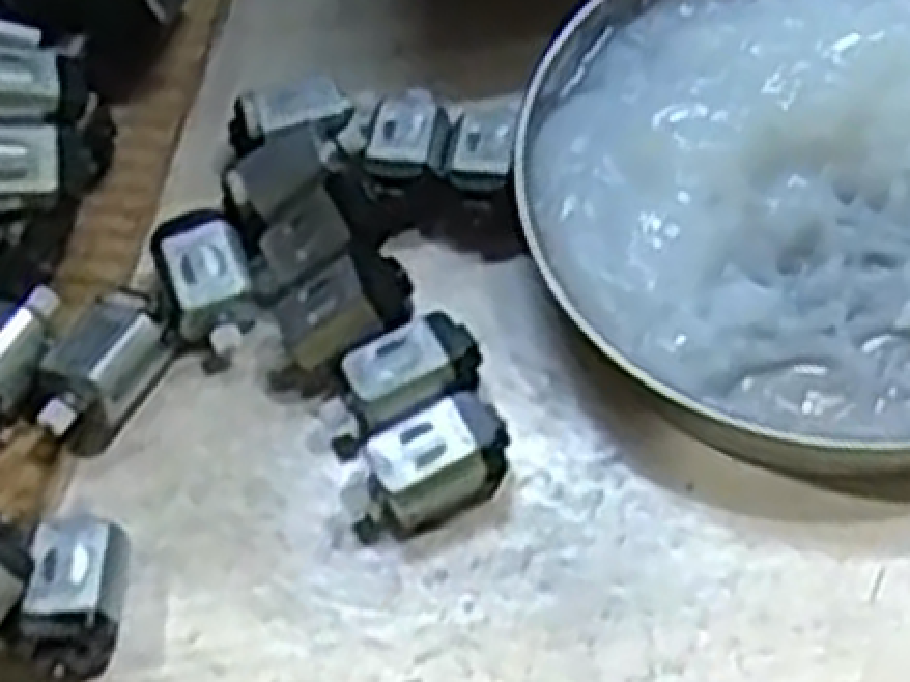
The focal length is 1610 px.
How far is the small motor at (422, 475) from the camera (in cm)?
32.4
